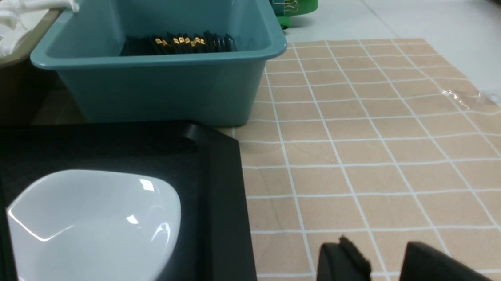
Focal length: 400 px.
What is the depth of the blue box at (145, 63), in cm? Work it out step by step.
Physical size ≈ 19.6 cm
Opposite edges: (33, 63), (265, 63)
Size in pixels = 265 - 33 = 232 px
Distance from the camera = focal length · physical size / size in pixels = 400 · 19.6 / 232 = 33.8 cm
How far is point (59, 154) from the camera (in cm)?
37.4
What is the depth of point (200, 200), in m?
0.31
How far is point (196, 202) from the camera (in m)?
0.32
